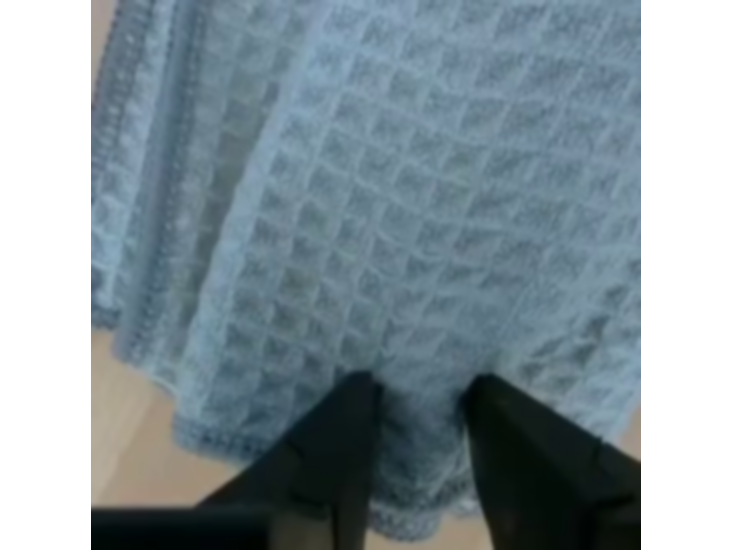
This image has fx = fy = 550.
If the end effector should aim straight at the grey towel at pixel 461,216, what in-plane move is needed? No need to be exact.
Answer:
1 cm right, 4 cm up
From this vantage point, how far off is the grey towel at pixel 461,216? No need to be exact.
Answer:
9 cm
